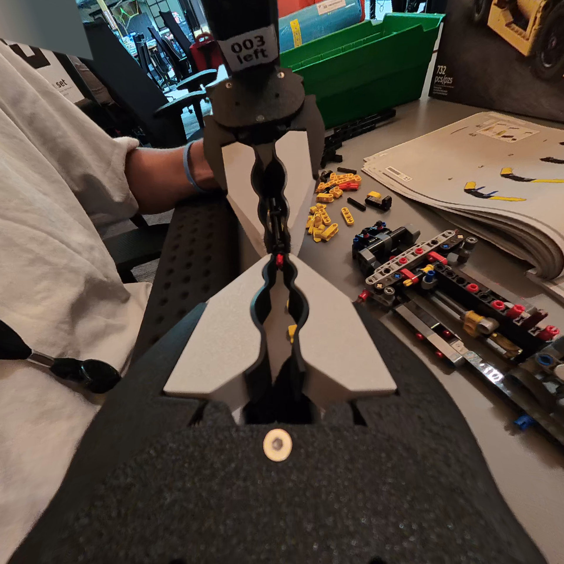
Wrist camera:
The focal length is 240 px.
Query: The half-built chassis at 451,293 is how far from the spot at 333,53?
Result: About 60.9 centimetres.
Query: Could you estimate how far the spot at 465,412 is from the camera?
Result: About 14.4 centimetres.
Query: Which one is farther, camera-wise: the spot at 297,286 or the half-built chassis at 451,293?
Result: The half-built chassis at 451,293.
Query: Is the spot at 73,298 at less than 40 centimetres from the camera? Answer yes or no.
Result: Yes.
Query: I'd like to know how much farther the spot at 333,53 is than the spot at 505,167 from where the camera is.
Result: About 25.5 centimetres.
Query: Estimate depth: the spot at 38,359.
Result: About 16.2 centimetres.
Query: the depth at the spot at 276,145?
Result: About 17.3 centimetres.
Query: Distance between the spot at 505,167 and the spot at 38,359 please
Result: About 45.6 centimetres.
